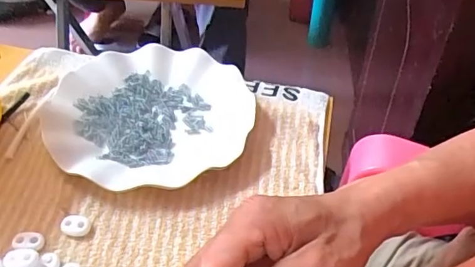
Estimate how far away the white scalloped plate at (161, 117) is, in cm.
43.3
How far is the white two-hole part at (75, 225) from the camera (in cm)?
35.4
